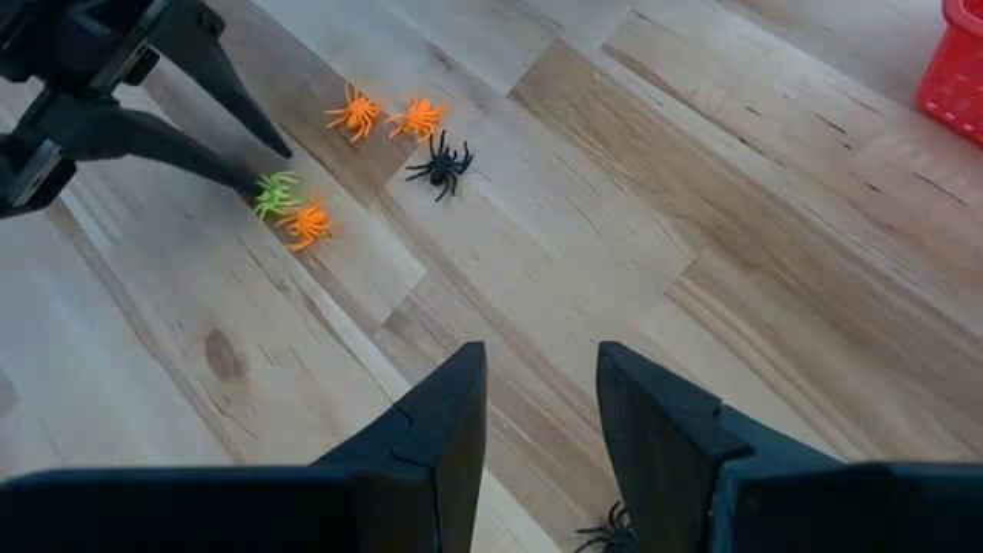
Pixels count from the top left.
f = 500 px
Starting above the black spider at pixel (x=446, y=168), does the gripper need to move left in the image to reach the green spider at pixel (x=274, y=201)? yes
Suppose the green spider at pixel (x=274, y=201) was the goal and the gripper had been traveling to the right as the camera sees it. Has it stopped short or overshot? overshot
